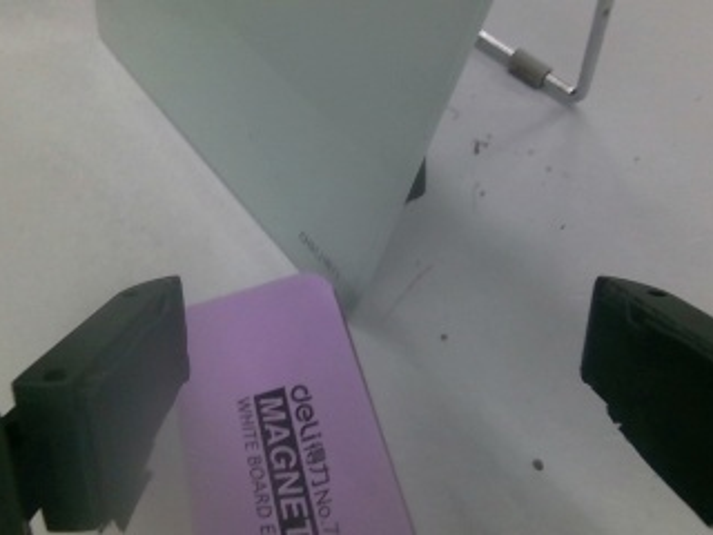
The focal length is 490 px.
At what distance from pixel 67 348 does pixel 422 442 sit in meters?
0.110

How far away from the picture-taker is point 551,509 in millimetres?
140

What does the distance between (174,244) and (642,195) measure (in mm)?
185

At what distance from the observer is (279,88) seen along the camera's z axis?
0.151m

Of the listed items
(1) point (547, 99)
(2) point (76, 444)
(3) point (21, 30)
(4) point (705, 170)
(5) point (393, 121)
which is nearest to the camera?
(2) point (76, 444)

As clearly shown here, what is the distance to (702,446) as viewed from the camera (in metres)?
0.072

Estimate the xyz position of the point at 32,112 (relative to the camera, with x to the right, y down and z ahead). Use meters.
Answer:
(-0.155, -0.074, 0.226)

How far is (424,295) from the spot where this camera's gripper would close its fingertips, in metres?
0.065

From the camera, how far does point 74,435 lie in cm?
6.1

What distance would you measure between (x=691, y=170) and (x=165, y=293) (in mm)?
209

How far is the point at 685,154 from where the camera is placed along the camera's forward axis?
20.4cm

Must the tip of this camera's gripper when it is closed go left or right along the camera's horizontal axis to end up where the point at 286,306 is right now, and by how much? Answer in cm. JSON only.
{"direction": "left", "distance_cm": 2.6}

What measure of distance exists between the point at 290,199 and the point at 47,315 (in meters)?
0.098

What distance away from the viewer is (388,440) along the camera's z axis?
0.150 m

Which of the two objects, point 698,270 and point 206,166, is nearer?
point 698,270

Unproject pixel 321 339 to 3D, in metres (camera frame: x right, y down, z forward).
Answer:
(-0.010, 0.020, 0.136)

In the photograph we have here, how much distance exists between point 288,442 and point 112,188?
0.458 ft

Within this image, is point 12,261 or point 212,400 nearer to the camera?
point 212,400

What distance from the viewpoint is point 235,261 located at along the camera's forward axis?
18.1 cm

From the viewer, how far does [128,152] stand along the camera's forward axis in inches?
8.30

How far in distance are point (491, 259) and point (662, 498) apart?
0.089 metres

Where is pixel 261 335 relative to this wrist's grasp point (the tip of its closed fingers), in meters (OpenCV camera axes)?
(-0.032, 0.013, 0.025)

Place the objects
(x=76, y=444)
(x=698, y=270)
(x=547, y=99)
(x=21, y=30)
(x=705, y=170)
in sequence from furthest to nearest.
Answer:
(x=21, y=30) > (x=547, y=99) > (x=705, y=170) > (x=698, y=270) > (x=76, y=444)

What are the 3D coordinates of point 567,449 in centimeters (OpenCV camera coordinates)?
(6.4, 5.5, 14.8)

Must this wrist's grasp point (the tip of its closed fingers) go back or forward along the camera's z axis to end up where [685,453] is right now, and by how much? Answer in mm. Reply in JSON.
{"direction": "back", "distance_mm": 37}

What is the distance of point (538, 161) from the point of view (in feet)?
0.669

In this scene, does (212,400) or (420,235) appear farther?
(420,235)
